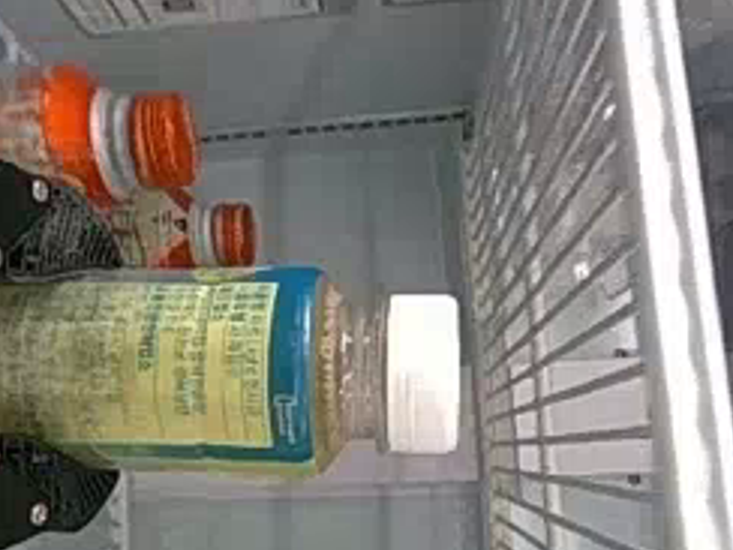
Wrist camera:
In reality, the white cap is 18 mm wide.
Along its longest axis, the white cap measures 38 mm.
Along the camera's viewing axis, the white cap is 154 mm out.
